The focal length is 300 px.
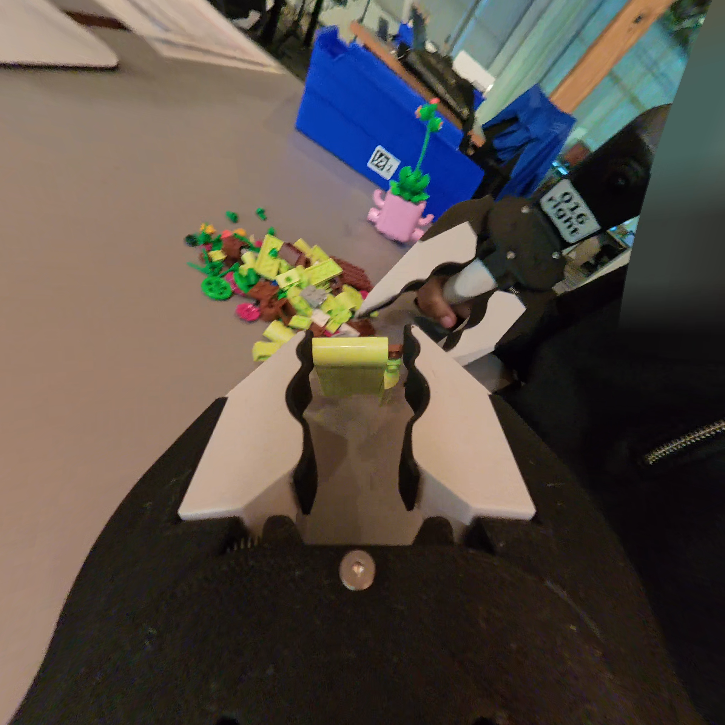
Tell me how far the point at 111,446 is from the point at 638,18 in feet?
10.51

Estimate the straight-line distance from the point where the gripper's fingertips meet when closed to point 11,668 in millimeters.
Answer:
162

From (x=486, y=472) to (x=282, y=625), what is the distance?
50 mm

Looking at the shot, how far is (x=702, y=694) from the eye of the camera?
126 millimetres

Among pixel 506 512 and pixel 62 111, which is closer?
pixel 506 512

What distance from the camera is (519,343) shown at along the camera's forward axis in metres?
0.36

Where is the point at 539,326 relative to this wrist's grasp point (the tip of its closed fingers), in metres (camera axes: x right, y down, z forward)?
(0.201, -0.027, 0.192)

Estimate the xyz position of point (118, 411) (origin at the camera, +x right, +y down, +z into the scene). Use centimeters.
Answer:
(-11.4, 2.3, 14.1)

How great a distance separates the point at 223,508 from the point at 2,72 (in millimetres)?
358

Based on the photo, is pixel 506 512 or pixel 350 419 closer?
pixel 506 512

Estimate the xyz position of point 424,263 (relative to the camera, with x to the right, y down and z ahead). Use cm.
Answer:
(3.9, -6.2, 19.1)

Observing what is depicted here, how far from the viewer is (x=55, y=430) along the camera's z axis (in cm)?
12.6

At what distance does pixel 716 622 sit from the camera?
136 millimetres

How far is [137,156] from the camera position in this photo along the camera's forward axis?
0.24 m

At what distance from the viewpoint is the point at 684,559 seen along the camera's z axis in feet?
0.50

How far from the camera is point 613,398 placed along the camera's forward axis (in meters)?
0.24

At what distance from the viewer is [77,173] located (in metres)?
0.20

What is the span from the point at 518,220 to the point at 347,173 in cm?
32.3

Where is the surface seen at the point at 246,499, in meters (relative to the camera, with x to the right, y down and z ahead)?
(-0.025, 0.029, 0.065)

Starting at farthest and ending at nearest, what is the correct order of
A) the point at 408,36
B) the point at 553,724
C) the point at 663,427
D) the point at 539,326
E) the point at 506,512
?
the point at 408,36
the point at 539,326
the point at 663,427
the point at 506,512
the point at 553,724

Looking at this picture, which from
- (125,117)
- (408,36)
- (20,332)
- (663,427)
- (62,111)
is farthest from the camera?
(408,36)

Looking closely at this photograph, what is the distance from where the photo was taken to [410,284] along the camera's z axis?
0.19 meters

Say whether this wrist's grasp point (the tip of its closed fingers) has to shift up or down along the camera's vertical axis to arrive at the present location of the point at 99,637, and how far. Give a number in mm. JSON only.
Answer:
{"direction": "down", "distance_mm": 56}

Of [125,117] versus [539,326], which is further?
[539,326]

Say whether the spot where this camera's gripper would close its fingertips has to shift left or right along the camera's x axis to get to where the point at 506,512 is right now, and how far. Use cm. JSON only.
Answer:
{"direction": "right", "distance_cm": 3.0}

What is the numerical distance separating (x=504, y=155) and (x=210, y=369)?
255.5 centimetres

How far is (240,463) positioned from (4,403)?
126 millimetres
